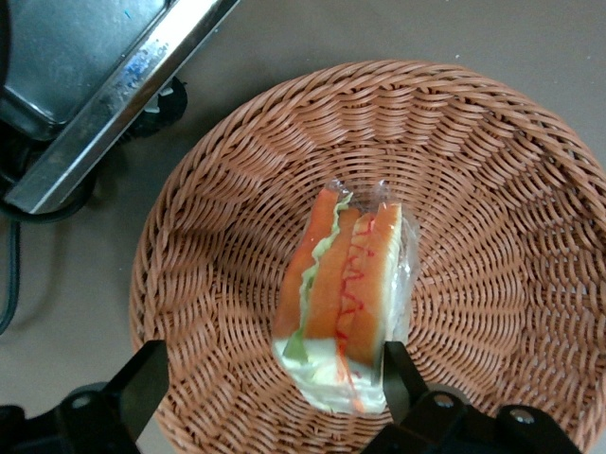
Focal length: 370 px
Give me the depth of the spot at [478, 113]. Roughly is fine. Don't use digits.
twenty centimetres
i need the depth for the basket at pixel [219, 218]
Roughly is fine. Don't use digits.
twenty-three centimetres
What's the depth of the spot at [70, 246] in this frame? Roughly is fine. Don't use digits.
twenty-six centimetres
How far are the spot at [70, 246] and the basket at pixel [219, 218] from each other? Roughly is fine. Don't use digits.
twelve centimetres
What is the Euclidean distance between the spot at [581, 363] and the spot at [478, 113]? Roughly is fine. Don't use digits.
seventeen centimetres
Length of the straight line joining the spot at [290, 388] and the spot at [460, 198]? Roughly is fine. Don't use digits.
eighteen centimetres
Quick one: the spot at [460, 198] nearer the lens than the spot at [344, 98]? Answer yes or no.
no
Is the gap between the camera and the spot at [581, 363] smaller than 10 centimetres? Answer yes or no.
no
